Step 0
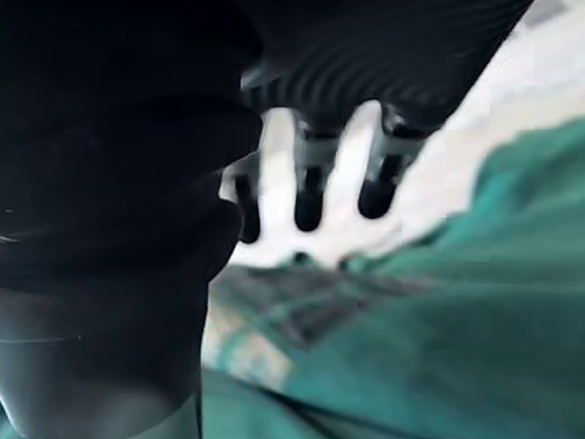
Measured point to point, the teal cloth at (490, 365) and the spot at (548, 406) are 1.9 centimetres apart.
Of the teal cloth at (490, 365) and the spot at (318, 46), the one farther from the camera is the teal cloth at (490, 365).
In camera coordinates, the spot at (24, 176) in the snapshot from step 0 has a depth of 4.4 centimetres.
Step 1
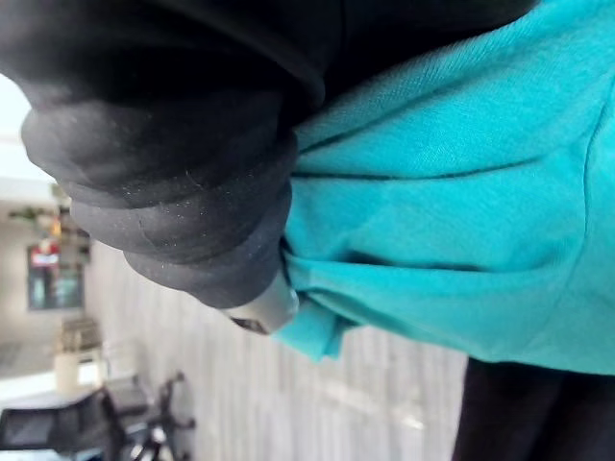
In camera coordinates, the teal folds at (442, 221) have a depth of 8.5 centimetres.
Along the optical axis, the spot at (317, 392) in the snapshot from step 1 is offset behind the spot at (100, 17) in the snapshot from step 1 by 94.7 centimetres.
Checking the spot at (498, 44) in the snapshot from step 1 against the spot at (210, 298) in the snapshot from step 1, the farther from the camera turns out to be the spot at (210, 298) in the snapshot from step 1.
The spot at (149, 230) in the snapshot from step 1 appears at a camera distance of 6.7 centimetres.
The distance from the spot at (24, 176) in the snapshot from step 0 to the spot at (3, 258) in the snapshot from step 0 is 2.1 centimetres.
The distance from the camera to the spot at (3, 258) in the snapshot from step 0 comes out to 5.7 centimetres.
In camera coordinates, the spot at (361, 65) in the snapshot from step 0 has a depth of 7.1 centimetres.
